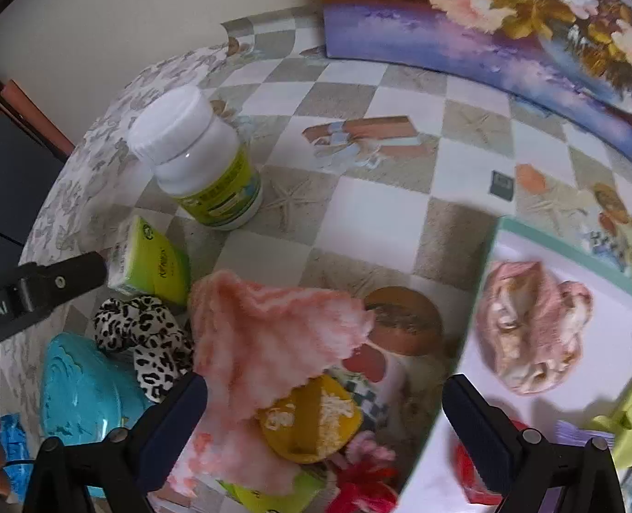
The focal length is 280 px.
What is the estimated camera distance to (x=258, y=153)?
9.15 inches

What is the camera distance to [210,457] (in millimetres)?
107

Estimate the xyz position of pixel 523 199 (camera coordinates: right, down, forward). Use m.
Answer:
(0.155, -0.048, 0.169)

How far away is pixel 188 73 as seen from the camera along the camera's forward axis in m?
0.351

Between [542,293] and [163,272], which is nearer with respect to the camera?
[542,293]

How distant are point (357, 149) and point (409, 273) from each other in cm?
10.8

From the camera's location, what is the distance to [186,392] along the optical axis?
0.083m

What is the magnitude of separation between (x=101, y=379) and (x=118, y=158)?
0.327 m

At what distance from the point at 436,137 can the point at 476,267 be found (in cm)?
11.3

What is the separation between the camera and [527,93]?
20.1 centimetres

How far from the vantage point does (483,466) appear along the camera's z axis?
5.7 centimetres

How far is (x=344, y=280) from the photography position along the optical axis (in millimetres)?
174

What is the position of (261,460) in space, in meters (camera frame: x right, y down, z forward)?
(-0.028, 0.099, 0.110)

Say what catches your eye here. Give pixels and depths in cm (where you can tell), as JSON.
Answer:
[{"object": "white tray", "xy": [436, 427]}, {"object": "pink fluffy cloth", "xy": [271, 336], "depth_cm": 14.4}, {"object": "table", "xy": [364, 207], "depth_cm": 19.1}, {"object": "yellow pouch", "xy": [313, 421], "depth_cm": 12.3}, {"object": "pink bundled cloth", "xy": [528, 322], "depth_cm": 11.4}]

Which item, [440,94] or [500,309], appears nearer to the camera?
[500,309]

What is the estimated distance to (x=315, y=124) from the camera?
0.765 feet

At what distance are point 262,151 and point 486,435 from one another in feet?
0.804

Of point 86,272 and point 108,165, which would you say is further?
point 108,165
